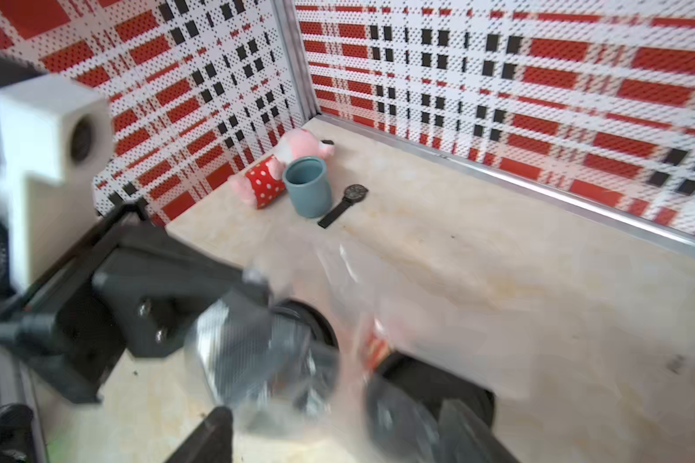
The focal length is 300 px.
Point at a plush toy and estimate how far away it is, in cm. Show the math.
Pixel: (258, 185)
Opposite edges: (239, 197), (316, 138)
Size in pixels = sqrt((316 - 239)**2 + (197 - 138)**2) = 97 px
Physical size ~ 17.2 cm
Depth = focal length * physical size / size in pixels = 300 * 17.2 / 97 = 53.2 cm
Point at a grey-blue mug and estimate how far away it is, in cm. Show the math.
Pixel: (306, 172)
Opposite edges: (288, 191), (329, 183)
Size in pixels = sqrt((329 - 288)**2 + (191 - 183)**2) = 42 px
Physical size ~ 7.0 cm
Depth = focal length * physical size / size in pixels = 300 * 7.0 / 42 = 50.0 cm
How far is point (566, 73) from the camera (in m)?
0.402
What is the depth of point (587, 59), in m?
0.378
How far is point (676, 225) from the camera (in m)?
0.413
